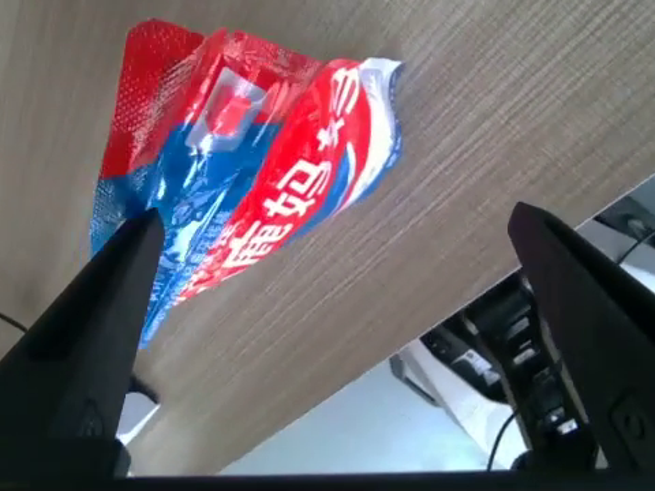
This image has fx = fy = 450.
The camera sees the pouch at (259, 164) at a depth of 6 in.
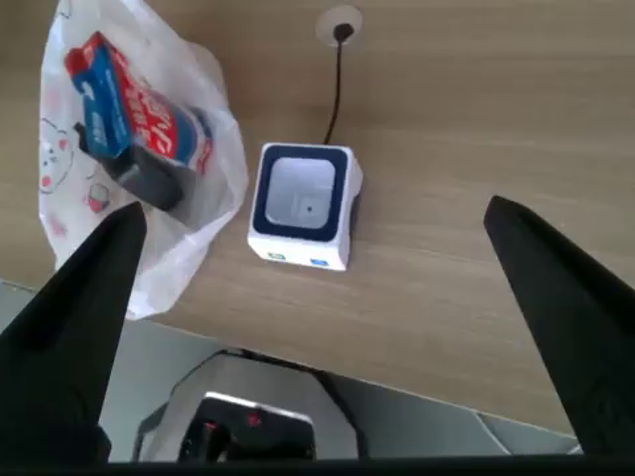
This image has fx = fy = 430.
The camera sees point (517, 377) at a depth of 16 in.
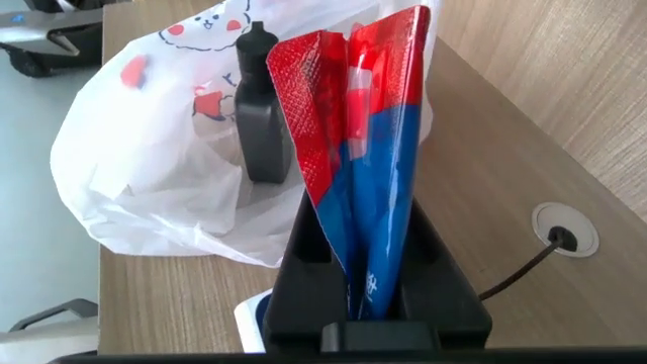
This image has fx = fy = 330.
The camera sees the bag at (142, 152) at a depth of 11 in.
